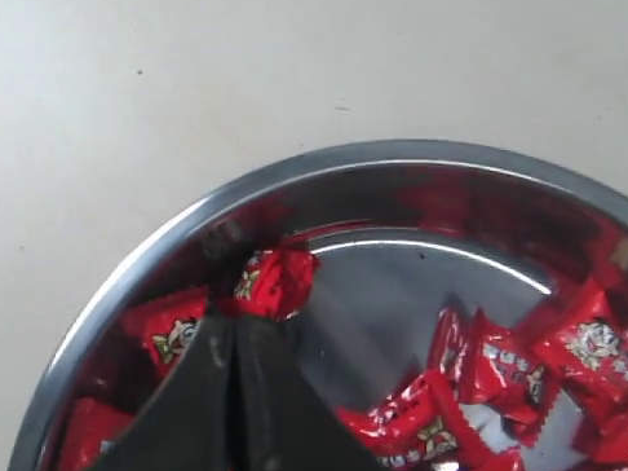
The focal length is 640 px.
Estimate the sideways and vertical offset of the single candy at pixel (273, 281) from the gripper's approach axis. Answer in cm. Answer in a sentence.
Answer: Aligning the claw with the single candy at pixel (273, 281) in the tool frame takes 1.2 cm right and 2.3 cm down.
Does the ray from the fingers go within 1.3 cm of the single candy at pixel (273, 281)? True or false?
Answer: false
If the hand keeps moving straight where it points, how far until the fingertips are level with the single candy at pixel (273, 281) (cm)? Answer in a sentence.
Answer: Only counting the approach direction, the single candy at pixel (273, 281) is forward of the fingertip plane by 7.4 cm.
